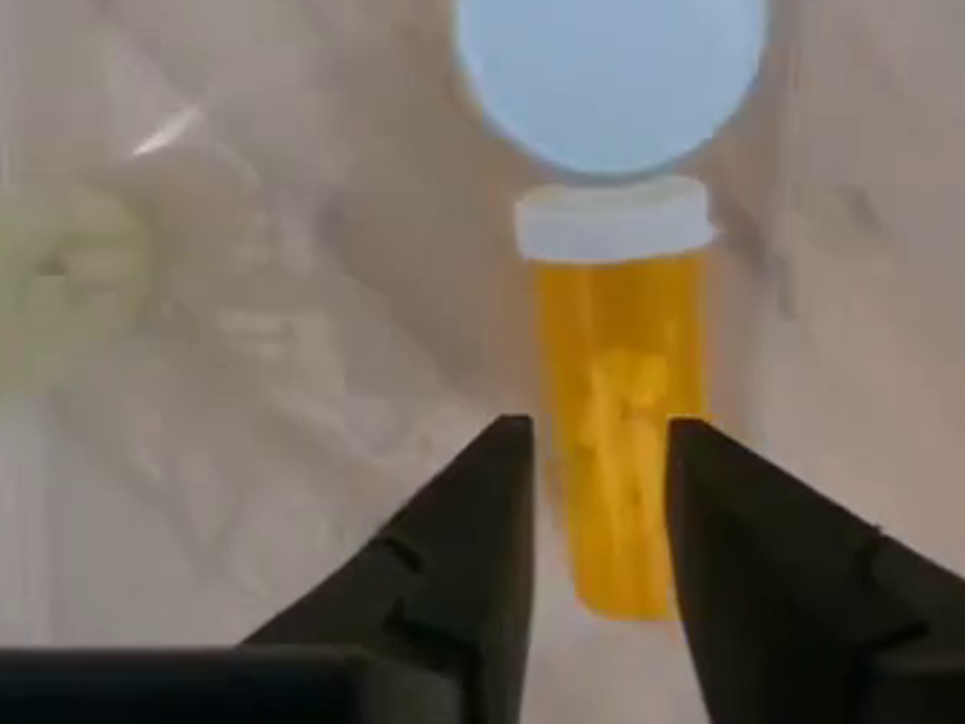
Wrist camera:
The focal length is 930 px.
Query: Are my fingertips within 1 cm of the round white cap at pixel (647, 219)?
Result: No
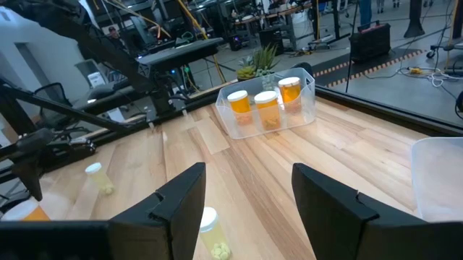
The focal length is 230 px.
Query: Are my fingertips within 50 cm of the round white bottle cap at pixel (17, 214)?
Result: Yes
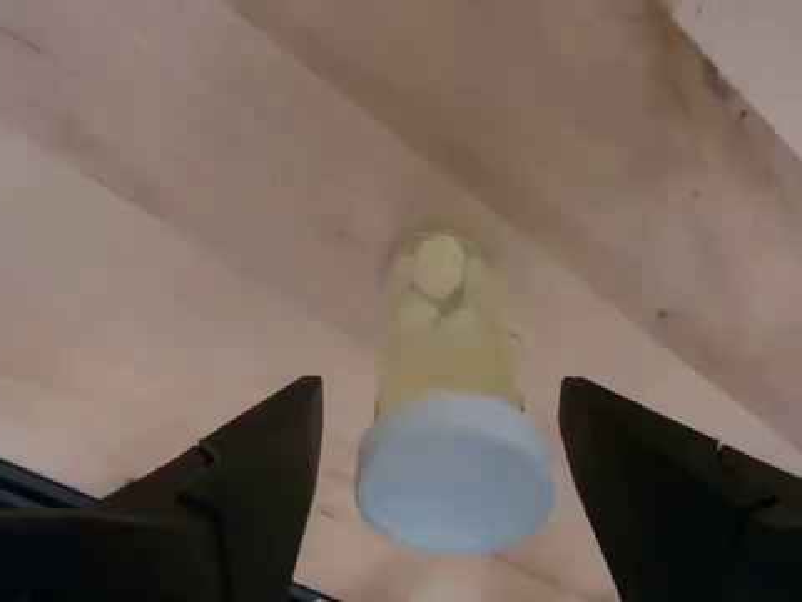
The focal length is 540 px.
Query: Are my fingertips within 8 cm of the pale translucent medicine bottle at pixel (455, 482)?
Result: Yes
